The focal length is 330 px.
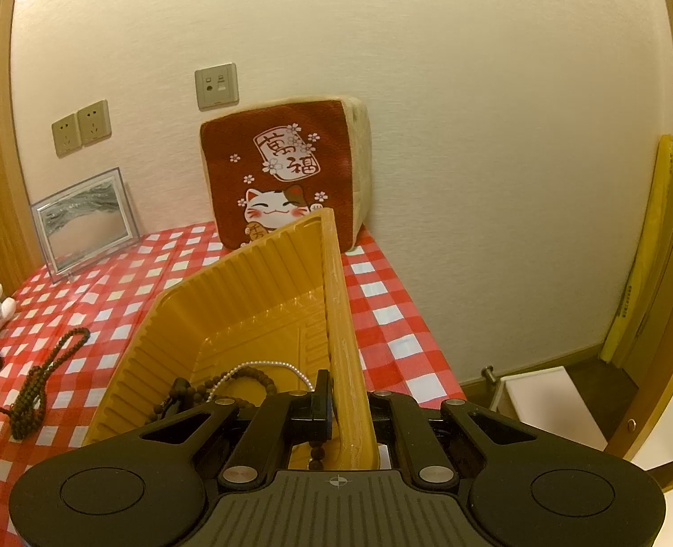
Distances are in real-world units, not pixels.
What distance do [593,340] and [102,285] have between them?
165.5 centimetres

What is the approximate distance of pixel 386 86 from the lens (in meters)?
0.608

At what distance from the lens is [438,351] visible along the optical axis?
292 millimetres

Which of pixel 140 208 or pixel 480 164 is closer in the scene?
pixel 140 208

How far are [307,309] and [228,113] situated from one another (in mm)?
328

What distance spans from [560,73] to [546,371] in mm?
818

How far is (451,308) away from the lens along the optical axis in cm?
89.4

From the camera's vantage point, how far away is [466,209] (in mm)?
763

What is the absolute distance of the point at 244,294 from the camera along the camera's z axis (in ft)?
1.050

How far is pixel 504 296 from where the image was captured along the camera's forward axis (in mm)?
907

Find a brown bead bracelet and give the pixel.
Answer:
[257,375]

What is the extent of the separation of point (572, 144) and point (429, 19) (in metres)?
0.516

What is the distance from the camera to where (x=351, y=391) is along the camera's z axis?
10.0 cm

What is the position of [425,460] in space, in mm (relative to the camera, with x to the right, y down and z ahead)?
(18, 37, 57)

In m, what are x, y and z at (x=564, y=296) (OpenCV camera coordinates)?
(0.782, 0.064, 0.953)

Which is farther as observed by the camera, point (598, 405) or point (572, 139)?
point (598, 405)

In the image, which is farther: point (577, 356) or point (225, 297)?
point (577, 356)

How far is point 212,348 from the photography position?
312 mm
